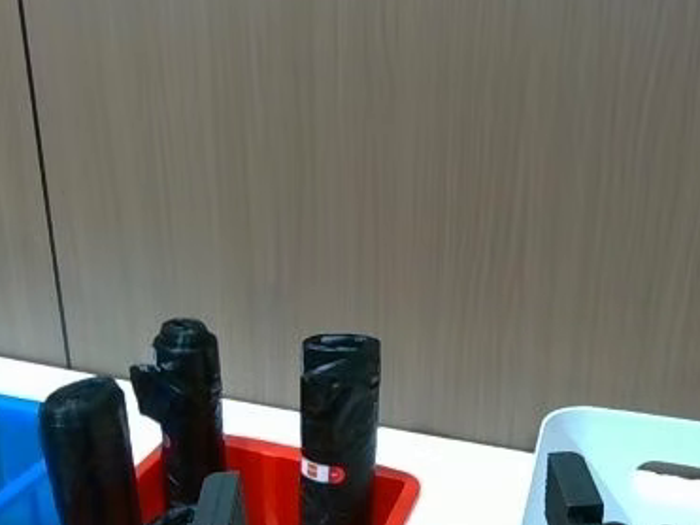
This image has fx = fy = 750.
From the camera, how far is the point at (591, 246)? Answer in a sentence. Looking through the camera, the point at (591, 246) is about 0.549 meters away.
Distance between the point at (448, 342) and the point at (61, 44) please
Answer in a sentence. The actual distance between the point at (448, 342) and the point at (61, 44) is close to 0.417 meters.
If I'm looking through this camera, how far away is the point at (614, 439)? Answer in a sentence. Relative to the camera, the point at (614, 439) sits at a depth of 0.450 meters.
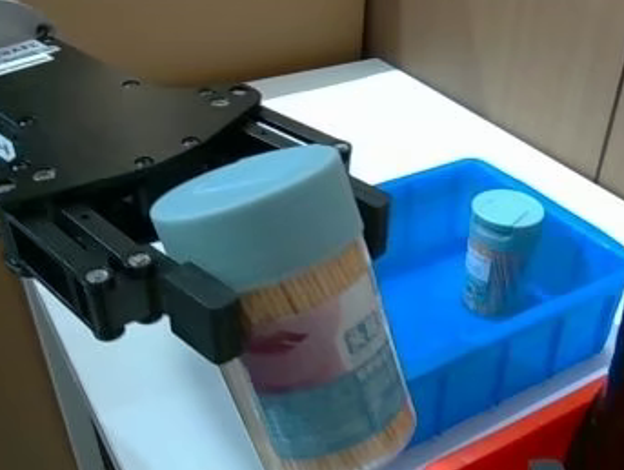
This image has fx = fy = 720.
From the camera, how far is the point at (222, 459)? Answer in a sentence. Looking through the camera, the point at (222, 459) is about 0.404 meters away.
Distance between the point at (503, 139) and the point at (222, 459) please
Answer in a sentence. The actual distance between the point at (503, 139) and the point at (222, 459) is close to 0.484 meters.
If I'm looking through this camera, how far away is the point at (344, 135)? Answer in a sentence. Relative to the camera, the point at (344, 135) sits at a depth of 0.748 meters.
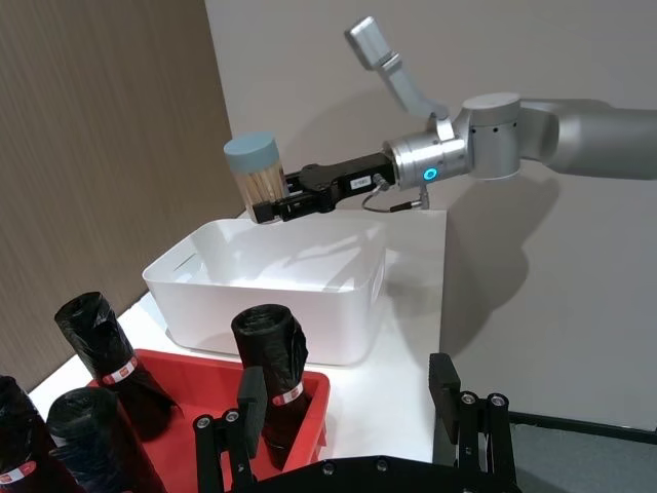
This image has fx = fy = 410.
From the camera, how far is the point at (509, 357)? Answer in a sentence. Looking through the camera, the point at (509, 357) is about 1.065 meters away.
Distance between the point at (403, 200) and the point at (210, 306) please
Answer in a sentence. The actual distance between the point at (403, 200) and the point at (210, 306) is close to 0.561 meters.
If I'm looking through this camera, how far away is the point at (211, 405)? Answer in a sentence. Relative to the camera, the point at (211, 405) sits at a depth of 0.437 meters.
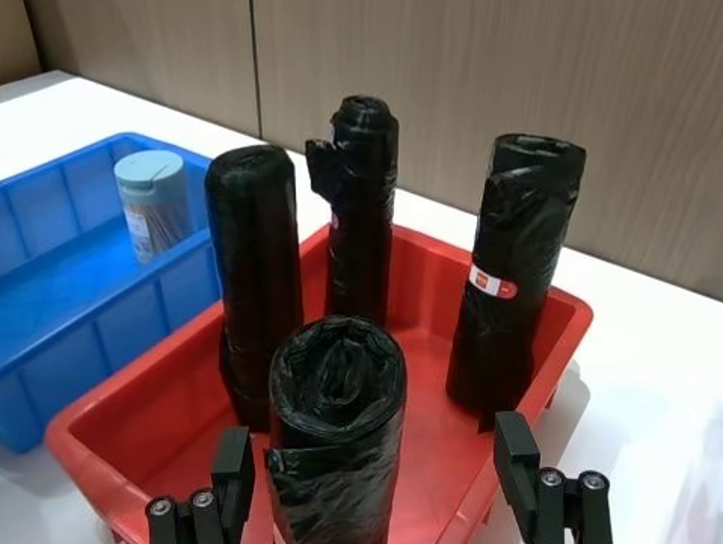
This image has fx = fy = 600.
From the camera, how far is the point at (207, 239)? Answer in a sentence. Looking through the camera, the point at (207, 239) is about 0.383 meters away.
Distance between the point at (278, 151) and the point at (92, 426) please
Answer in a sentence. The actual distance between the point at (278, 151) and the point at (92, 426) is close to 0.151 meters.
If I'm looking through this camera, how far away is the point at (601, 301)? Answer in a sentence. Relative to the camera, the point at (601, 301) sits at a depth of 0.463 meters.
